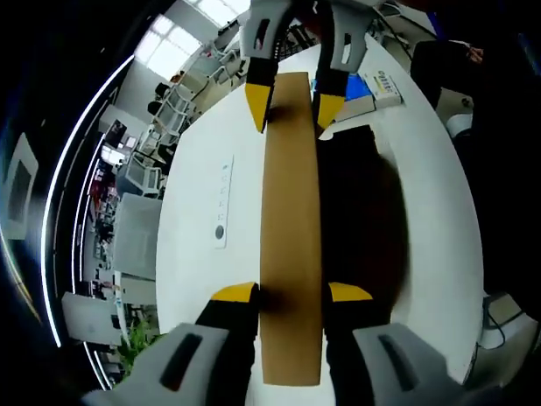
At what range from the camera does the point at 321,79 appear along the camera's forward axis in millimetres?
121

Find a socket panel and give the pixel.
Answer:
(222,201)

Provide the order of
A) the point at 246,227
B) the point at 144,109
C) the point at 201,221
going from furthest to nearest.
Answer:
the point at 144,109 > the point at 201,221 > the point at 246,227

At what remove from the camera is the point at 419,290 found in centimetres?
19.5

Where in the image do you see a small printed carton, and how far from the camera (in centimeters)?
(384, 85), 29.5 centimeters

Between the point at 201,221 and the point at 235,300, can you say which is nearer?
the point at 235,300

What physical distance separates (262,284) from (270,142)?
0.109 m

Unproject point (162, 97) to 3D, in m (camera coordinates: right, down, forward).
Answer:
(-2.094, -1.966, 2.635)

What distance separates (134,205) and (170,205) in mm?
288

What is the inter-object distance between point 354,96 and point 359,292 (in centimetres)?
37.1

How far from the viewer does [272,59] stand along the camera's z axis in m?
0.113

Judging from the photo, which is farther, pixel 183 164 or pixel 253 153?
pixel 183 164

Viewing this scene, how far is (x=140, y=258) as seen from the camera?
80.3 centimetres

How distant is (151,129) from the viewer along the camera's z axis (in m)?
2.939

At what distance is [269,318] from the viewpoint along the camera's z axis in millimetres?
105

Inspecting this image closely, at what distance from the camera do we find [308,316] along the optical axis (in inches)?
3.95

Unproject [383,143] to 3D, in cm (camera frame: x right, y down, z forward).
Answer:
(22.0, -11.9, 30.0)

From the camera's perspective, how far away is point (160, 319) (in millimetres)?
683

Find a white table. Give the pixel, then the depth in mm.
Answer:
(200, 166), 721 mm

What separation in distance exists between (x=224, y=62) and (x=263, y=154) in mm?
2697
